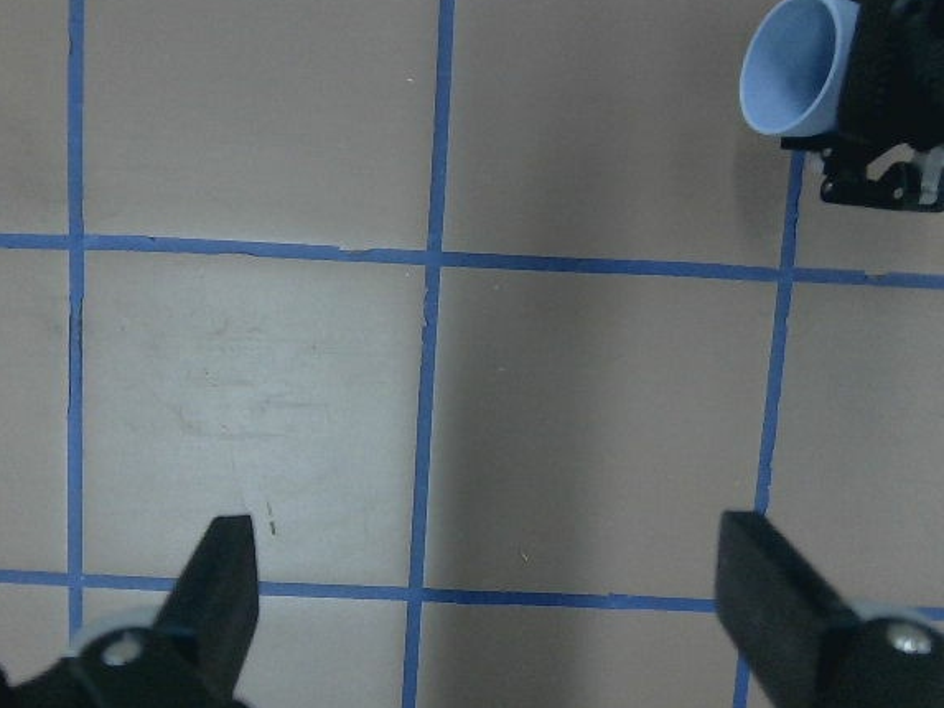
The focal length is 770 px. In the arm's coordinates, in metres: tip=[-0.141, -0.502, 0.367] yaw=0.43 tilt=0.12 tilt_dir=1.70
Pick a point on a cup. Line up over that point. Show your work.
Cup: pixel (796, 63)
Spot straight below the gripper: (441, 349)
Offset right in the image ≈ 0.197 m
Offset up in the image ≈ 0.164 m
Image right, in the arm's axes = (cos(yaw), sin(yaw)) = (cos(0.43), sin(0.43)) = (0.909, 0.417)
Image up, in the arm's axes = (-sin(yaw), cos(yaw)) = (-0.417, 0.909)
Move = offset right · image right + offset up · image up = 0.197 · (0.909, 0.417) + 0.164 · (-0.417, 0.909) = (0.111, 0.231) m
Target = tip + move = (-0.141, -0.502) + (0.111, 0.231) = (-0.030, -0.271) m
Length of the move = √(0.111² + 0.231²) = 0.256 m
Lined up before moving (within 0.02 m)? 0.256 ≥ 0.02, so no
